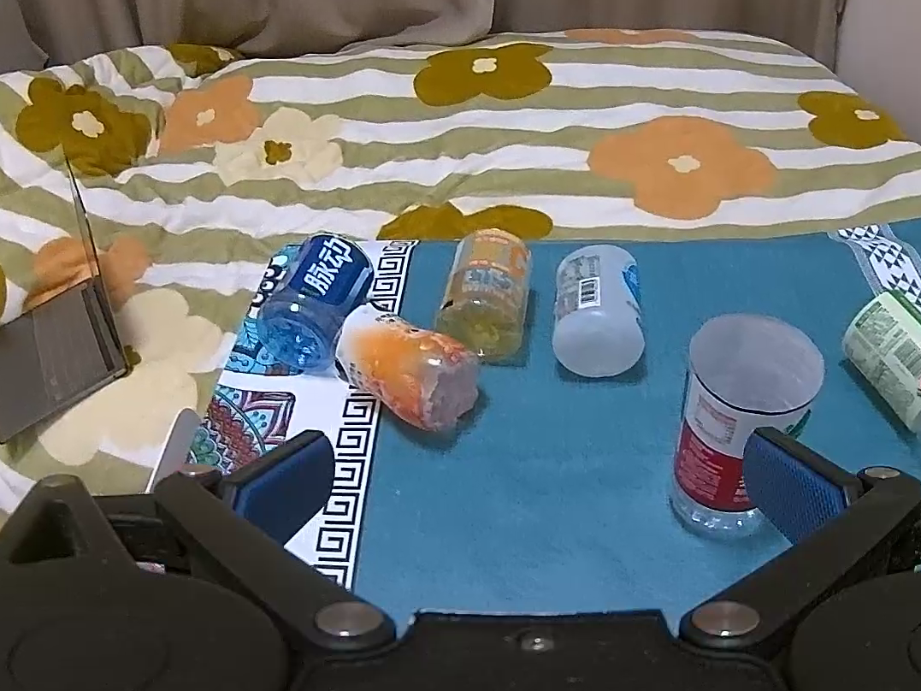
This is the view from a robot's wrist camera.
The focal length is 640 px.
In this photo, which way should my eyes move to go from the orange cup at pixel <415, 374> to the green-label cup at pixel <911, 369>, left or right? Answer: right
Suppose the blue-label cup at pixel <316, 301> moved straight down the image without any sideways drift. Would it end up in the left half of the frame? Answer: yes
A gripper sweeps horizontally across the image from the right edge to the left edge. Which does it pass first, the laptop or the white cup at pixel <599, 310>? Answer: the white cup
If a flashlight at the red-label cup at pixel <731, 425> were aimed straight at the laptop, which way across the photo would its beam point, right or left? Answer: left
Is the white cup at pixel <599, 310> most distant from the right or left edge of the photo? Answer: left
